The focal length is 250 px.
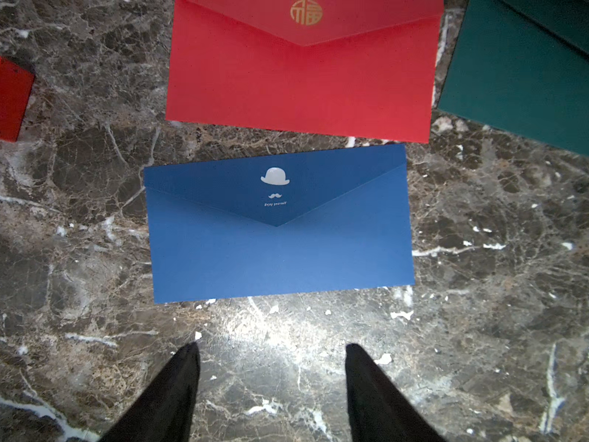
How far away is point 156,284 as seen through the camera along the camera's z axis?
0.201 m

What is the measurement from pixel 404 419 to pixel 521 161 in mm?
243

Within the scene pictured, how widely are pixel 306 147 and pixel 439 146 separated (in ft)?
0.361

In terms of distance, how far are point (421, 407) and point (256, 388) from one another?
14.0 cm

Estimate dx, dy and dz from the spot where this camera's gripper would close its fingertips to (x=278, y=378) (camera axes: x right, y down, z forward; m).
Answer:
(-0.003, 0.078, 0.120)

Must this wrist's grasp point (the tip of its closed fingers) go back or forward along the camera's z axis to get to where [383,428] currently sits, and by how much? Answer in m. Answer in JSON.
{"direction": "back", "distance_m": 0.026}

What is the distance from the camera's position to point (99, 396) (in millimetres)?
202

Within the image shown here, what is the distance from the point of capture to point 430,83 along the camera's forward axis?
21.6cm

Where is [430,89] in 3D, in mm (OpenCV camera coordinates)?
(110, -102, 217)

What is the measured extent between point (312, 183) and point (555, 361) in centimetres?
24.4

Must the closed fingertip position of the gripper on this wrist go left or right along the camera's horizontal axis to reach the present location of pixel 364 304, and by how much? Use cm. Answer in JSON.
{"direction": "right", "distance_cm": 6.9}

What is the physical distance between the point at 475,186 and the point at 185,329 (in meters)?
0.268

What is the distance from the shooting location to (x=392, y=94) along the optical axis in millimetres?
214

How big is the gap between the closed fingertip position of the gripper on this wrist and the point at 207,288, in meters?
0.127

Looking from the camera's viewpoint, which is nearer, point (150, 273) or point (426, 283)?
point (150, 273)

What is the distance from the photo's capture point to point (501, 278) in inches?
9.01

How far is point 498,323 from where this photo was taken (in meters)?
0.230

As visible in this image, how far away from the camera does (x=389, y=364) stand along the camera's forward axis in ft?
0.734

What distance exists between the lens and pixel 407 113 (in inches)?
8.49

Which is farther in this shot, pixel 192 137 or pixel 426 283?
pixel 426 283

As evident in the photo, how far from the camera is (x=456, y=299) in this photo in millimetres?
226

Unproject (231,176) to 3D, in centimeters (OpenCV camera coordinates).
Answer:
(-5.4, -3.5, 20.3)

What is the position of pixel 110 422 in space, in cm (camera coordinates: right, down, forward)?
(-16.2, 16.6, 20.3)

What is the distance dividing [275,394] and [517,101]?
304 mm
